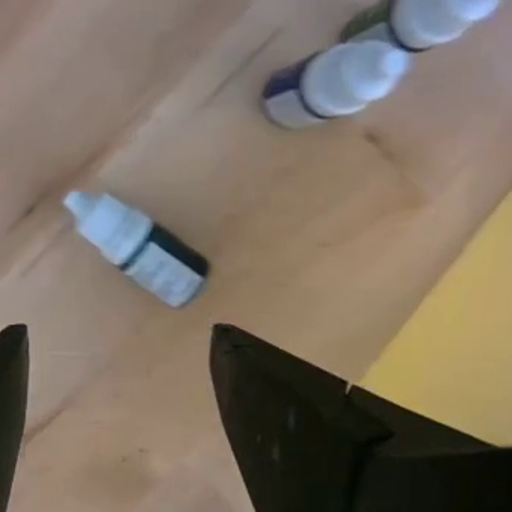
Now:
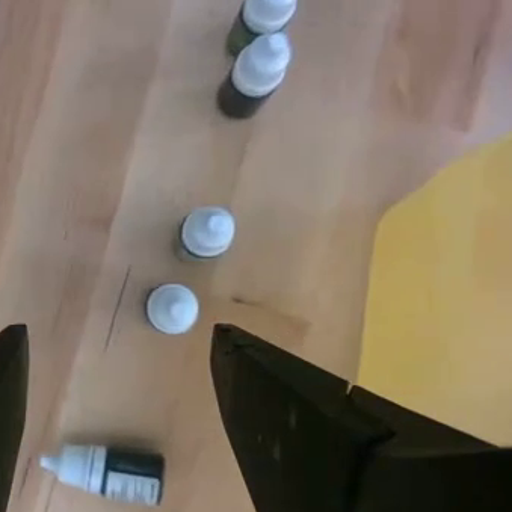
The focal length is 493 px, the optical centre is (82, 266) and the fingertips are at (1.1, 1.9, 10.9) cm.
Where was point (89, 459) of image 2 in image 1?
[129, 222]
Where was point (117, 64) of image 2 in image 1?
out of view
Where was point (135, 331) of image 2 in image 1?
[242, 114]
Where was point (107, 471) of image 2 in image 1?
[148, 242]
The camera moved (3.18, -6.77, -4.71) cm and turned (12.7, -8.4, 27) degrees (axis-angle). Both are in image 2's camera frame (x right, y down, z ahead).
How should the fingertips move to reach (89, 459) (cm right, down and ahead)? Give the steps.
Match in image 1: (129, 222)
Lens distortion: small
Without the rotation = (129, 222) rotated by (-12.7, 8.4, -27) degrees = (201, 294)
Parallax in y = 294 - 459 = -165 px
Pixels from centre = 294 - 266 = 28 px
Depth = (focal length * move down - pixels from centre * move ahead) / parallax = (493 * (-6.77) - 28 * (-4.71)) / (-165) = (-3337.61 - (-131.88)) / (-165) = -3205.73 / (-165) = 19.4 cm
Right of the camera = (x - centre x) * depth / focal length = (89 - 82) * 19.4 / 493 = 0.3 cm
Down from the camera = (y - centre y) * depth / focal length = (459 - 266) * 19.4 / 493 = 7.6 cm
Offset = (right, down, depth) - fingertips = (0.3, 7.6, 19.4) - (1.1, 1.9, 10.9) = (-0.8, 5.7, 8.5) cm
Between the fingers? no
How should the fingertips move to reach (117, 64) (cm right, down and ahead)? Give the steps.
Match in image 1: out of view, so can't triangulate
Estimated depth: about 21.4 cm
Right of the camera = (x - centre x) * depth / focal length = (117 - 82) * 21.4 / 493 = 1.5 cm
Down from the camera = (y - centre y) * depth / focal length = (64 - 266) * 21.4 / 493 = -8.8 cm
Offset = (right, down, depth) - fingertips = (1.5, -8.8, 21.4) - (1.1, 1.9, 10.9) = (0.4, -10.7, 10.5) cm
Between the fingers? no
